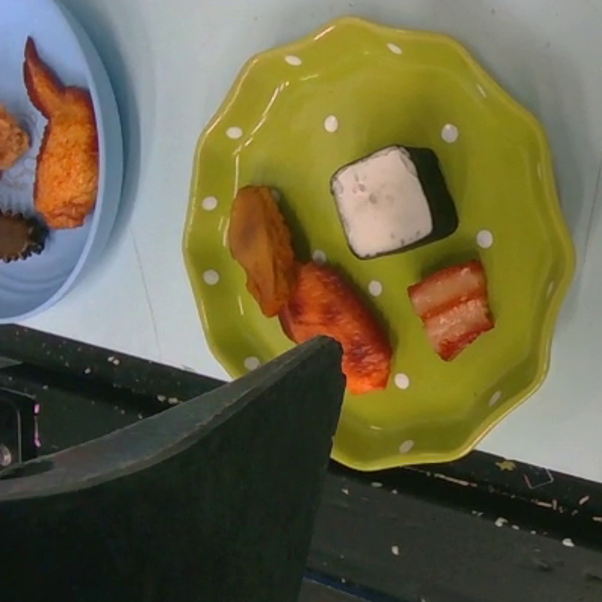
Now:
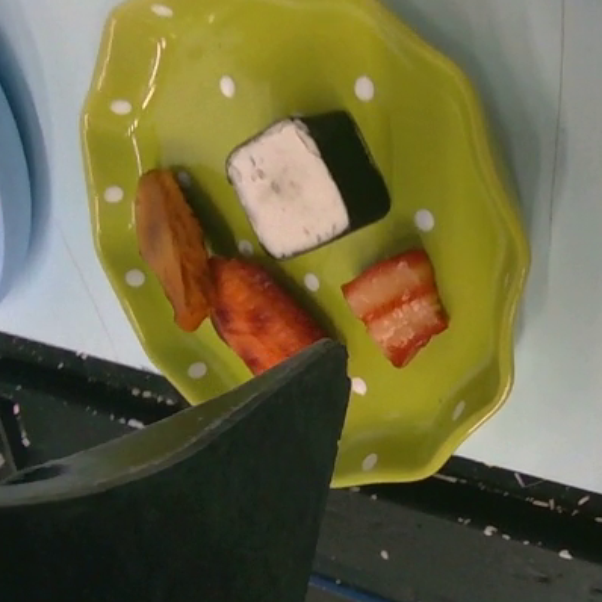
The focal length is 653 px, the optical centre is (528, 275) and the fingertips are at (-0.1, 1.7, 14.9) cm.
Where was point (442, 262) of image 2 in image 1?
[494, 273]
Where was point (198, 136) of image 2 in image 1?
[293, 163]
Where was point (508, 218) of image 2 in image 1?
[559, 236]
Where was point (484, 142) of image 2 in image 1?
[546, 177]
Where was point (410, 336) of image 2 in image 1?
[462, 332]
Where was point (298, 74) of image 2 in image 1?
[394, 119]
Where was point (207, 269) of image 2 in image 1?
[292, 267]
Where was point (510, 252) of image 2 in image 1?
[556, 264]
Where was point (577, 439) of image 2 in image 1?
[589, 434]
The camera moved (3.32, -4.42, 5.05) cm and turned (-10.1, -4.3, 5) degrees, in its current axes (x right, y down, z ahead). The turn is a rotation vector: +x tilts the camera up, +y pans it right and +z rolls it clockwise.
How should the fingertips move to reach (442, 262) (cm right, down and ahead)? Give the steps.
In image 1: (494, 273)
Lens distortion: small
Corrected for the turn = (494, 273) rotated by (10.1, 4.3, -5) degrees = (538, 158)
Parallax in y = 158 − 262 = -104 px
Pixels from centre = 158 − 275 = -117 px
Depth = (focal length × move down − pixels from centre × move ahead) / parallax = (653 × (-4.42) − (-117) × 5.05) / (-104) = (-2886.26 − (-590.85)) / (-104) = -2295.41 / (-104) = 22.1 cm
Right of the camera = (x − centre x) × depth / focal length = (442 − 528) × 22.1 / 653 = -2.9 cm
Down from the camera = (y − centre y) × depth / focal length = (262 − 275) × 22.1 / 653 = -0.4 cm
Offset = (right, down, depth) − fingertips = (-2.9, -0.4, 22.1) − (-0.1, 1.7, 14.9) = (-2.8, -2.1, 7.2) cm
Between the fingers? no
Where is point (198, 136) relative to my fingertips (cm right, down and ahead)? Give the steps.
In image 1: (293, 163)
Lens distortion: small
Corrected for the turn = (293, 163) rotated by (10.1, 4.3, -5) degrees = (324, 64)
Parallax in x = 324 − 198 = 126 px
Pixels from centre = 324 − 528 = -204 px
Depth = (focal length × move right − pixels from centre × move ahead) / parallax = (653 × 3.32 − (-204) × 5.05) / 126 = (2167.96 − (-1030.2)) / 126 = 3198.16 / 126 = 25.4 cm
Right of the camera = (x − centre x) × depth / focal length = (198 − 528) × 25.4 / 653 = -12.8 cm
Down from the camera = (y − centre y) × depth / focal length = (136 − 275) × 25.4 / 653 = -5.4 cm
Offset = (right, down, depth) − fingertips = (-12.8, -5.4, 25.4) − (-0.1, 1.7, 14.9) = (-12.7, -7.1, 10.5) cm
Between the fingers? no
